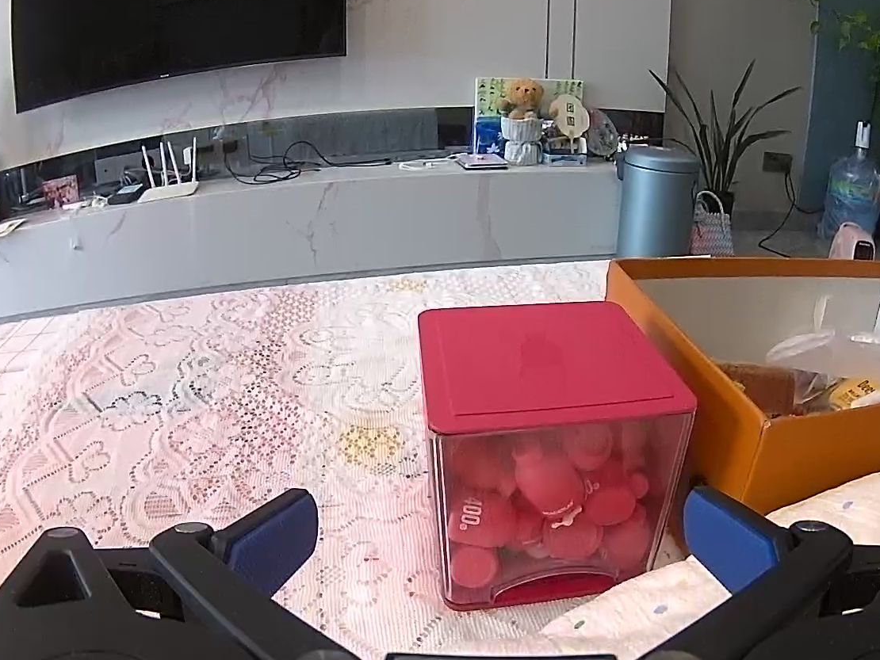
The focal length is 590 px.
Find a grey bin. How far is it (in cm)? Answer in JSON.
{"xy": [658, 179], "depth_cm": 167.8}
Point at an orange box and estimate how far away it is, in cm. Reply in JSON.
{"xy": [702, 311], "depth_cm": 43.9}
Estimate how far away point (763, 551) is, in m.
0.097
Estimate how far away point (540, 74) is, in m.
1.894
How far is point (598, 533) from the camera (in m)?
0.273
